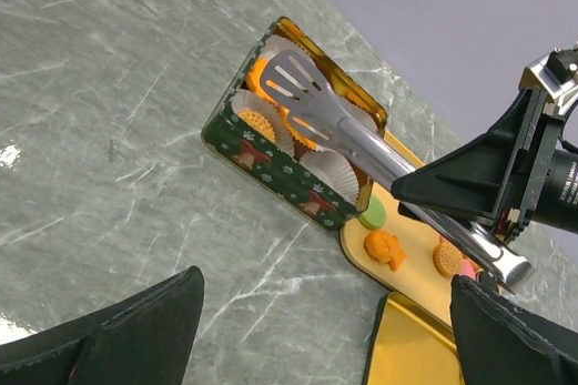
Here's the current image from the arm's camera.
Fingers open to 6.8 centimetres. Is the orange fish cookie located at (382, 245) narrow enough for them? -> yep
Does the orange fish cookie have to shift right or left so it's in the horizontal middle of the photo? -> left
